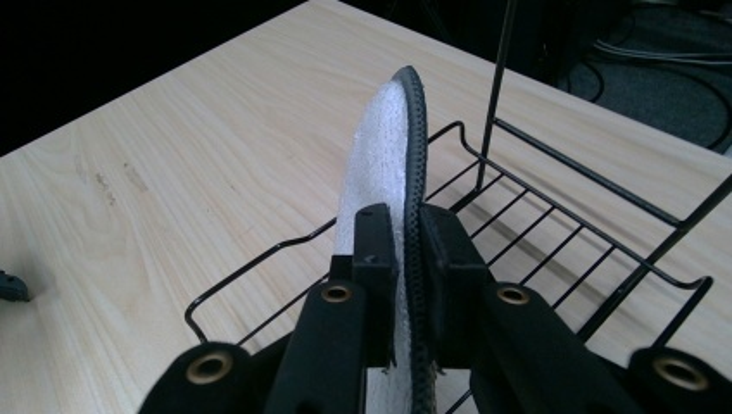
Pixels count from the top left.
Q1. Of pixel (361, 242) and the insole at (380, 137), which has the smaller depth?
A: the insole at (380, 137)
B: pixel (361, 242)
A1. B

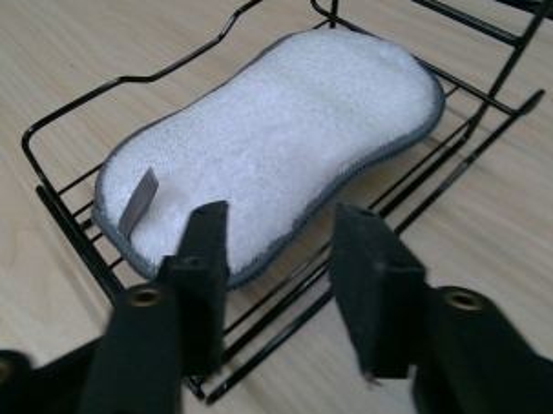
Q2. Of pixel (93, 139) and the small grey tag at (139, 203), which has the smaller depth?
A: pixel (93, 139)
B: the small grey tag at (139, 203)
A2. B

